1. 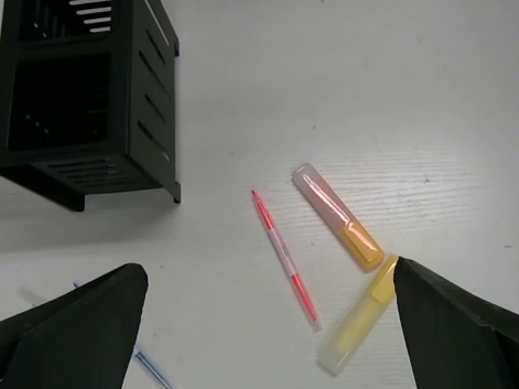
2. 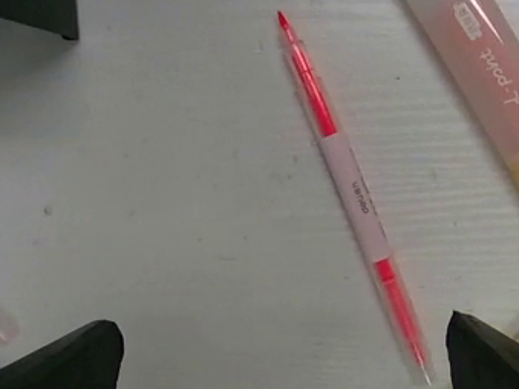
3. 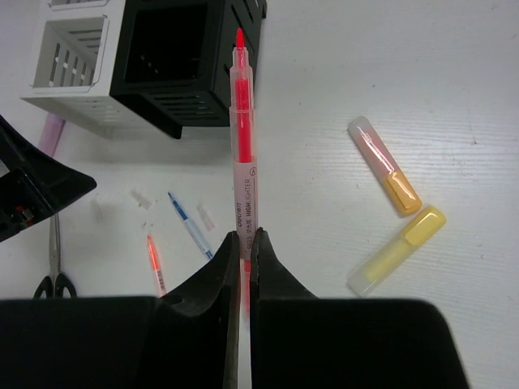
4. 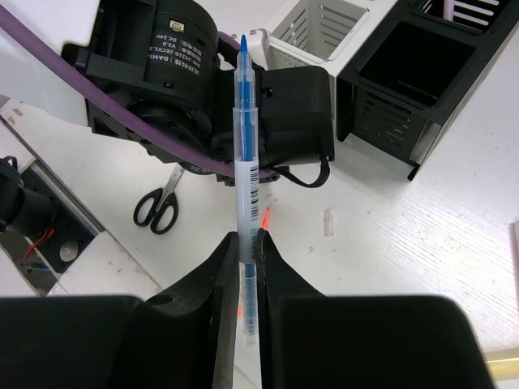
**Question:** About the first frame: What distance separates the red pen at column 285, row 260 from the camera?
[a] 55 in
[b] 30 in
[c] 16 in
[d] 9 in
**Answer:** [c]

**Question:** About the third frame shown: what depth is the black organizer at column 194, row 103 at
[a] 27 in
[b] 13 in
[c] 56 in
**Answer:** [b]

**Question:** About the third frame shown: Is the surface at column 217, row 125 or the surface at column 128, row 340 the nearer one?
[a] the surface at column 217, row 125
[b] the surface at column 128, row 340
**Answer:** [b]

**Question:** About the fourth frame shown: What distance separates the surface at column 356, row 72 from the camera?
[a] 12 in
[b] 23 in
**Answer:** [a]

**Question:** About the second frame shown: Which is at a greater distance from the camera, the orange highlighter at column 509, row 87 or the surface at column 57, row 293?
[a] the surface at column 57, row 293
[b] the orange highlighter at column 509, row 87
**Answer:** [a]

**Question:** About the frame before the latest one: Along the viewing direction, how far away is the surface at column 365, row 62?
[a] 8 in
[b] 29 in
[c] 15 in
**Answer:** [c]

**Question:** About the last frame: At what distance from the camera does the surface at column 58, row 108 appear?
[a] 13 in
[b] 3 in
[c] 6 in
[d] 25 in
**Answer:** [c]

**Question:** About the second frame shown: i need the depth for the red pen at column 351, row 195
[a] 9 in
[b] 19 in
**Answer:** [a]

